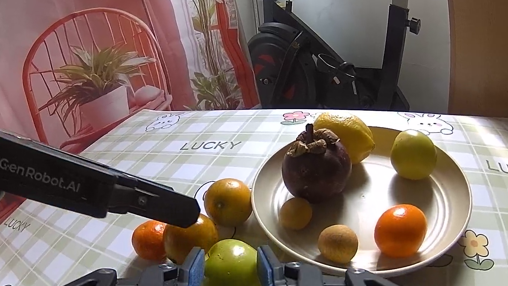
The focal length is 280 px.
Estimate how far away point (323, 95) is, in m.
1.100
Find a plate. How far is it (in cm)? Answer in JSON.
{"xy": [457, 199], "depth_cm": 17.4}
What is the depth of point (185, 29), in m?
0.817
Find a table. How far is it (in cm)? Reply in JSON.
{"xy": [193, 161], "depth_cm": 36.4}
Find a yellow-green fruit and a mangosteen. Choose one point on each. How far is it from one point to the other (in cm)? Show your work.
Yellow-green fruit: at (413, 154), depth ≈ 20.5 cm
Mangosteen: at (315, 172), depth ≈ 20.8 cm
Gap in the image plane ≈ 9.5 cm
Depth gap = 20.8 − 20.5 = 0.3 cm
Straight-line distance = √(gap in the image plane² + depth gap²) = √(9.5² + 0.3²) = 9.5 cm
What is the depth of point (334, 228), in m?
0.181
